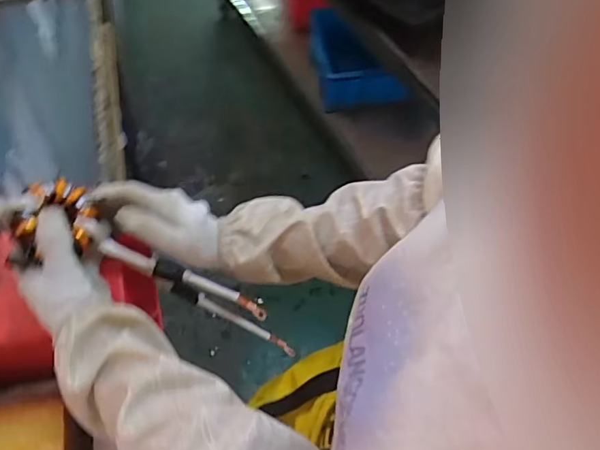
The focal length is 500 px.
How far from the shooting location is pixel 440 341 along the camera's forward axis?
0.834 feet

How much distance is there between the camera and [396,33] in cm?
118.9

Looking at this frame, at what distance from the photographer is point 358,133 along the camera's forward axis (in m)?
1.64

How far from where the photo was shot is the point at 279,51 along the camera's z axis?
76.21 inches

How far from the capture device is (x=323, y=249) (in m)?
0.50

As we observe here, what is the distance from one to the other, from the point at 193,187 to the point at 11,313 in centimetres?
118.7

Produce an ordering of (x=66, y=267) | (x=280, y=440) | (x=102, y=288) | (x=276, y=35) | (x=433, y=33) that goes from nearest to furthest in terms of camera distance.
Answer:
(x=280, y=440) < (x=66, y=267) < (x=102, y=288) < (x=433, y=33) < (x=276, y=35)

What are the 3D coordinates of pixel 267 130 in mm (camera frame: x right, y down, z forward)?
(-114, -302, 1642)

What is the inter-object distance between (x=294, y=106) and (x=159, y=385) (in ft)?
4.49

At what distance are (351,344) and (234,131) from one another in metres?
1.38

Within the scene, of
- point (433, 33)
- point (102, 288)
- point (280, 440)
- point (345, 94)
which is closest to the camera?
point (280, 440)

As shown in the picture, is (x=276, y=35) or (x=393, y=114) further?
(x=276, y=35)

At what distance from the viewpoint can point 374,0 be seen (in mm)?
1209

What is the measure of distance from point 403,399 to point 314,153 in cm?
141.5

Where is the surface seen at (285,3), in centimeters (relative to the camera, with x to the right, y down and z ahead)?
(-6.7, -78.8, 186.2)

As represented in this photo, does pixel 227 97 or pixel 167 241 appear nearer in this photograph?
pixel 167 241

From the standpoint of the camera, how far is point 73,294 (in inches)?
16.33

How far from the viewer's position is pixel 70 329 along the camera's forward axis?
0.38 meters

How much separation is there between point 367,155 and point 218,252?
1.19m

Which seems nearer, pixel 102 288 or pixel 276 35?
pixel 102 288

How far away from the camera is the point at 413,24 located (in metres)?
1.19

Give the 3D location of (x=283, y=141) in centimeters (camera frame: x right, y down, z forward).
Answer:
(-6.2, -26.3, 164.0)

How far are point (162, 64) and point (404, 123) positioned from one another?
3.228ft
